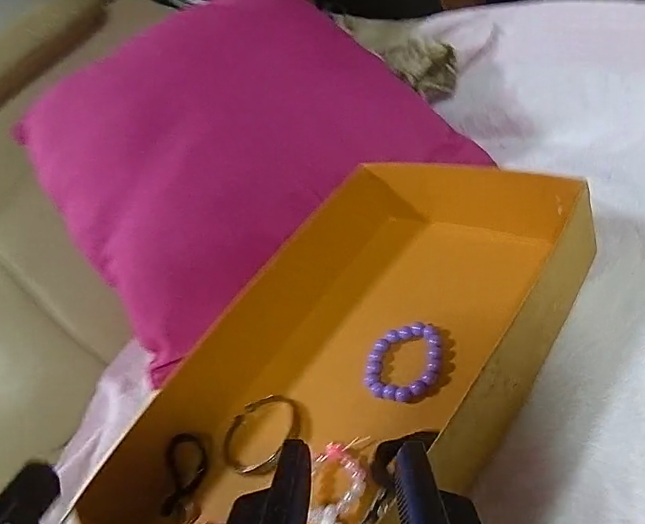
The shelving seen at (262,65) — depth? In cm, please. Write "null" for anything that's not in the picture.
null
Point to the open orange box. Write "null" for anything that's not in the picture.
(536,285)
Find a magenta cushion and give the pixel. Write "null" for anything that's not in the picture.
(214,143)
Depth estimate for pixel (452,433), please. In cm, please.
about 19.8 cm
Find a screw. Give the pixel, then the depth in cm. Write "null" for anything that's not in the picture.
null
